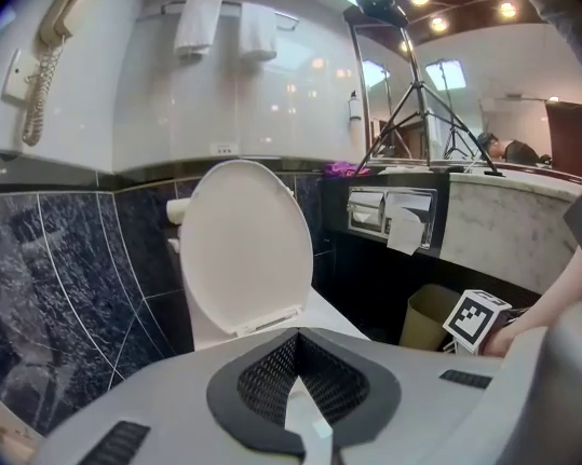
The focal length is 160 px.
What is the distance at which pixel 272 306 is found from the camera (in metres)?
0.43

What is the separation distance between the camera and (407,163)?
778mm

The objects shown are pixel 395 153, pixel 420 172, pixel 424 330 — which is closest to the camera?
pixel 420 172

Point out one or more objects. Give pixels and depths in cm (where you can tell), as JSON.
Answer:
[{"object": "wall phone", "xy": [46, 57]}, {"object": "raised lid", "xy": [245, 241], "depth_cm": 42.0}, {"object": "tripod", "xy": [418, 87]}]

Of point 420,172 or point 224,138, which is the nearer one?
point 420,172

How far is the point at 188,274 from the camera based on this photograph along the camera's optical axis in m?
0.34

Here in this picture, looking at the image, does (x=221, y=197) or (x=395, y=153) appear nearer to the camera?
(x=221, y=197)

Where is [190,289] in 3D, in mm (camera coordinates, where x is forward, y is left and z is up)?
(340, 240, -132)

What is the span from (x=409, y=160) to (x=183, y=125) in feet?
3.56

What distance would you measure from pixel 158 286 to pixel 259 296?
0.44 meters

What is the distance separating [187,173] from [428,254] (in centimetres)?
79.8

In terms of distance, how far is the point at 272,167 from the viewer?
640 mm

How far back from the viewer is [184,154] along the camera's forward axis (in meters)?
0.49

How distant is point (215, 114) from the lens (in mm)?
500

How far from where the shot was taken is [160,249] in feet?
1.65

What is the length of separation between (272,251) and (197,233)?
0.660 ft

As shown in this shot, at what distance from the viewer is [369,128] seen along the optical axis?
82.2 cm

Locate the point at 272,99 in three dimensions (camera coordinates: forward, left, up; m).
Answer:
(0.576, 0.077, 0.547)
